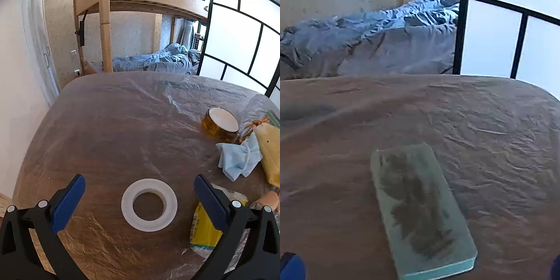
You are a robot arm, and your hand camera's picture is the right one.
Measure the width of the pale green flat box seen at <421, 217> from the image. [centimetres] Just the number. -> 4
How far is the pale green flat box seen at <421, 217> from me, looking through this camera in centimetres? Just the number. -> 16
